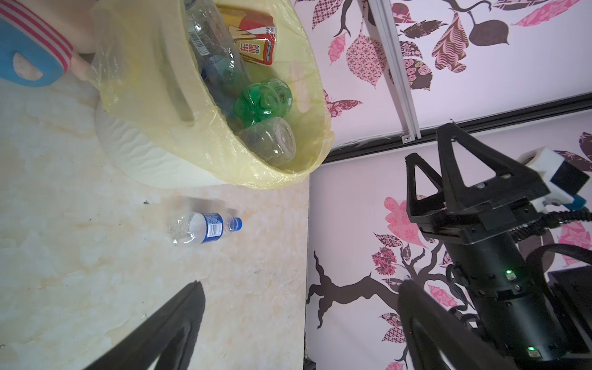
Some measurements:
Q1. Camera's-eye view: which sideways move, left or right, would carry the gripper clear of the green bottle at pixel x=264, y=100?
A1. Right

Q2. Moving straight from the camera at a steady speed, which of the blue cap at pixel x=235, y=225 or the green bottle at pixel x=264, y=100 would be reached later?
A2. The blue cap

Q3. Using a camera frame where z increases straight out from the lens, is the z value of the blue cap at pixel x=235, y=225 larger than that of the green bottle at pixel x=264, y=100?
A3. Yes

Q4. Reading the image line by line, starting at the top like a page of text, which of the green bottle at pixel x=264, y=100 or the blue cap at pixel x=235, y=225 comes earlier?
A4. The green bottle

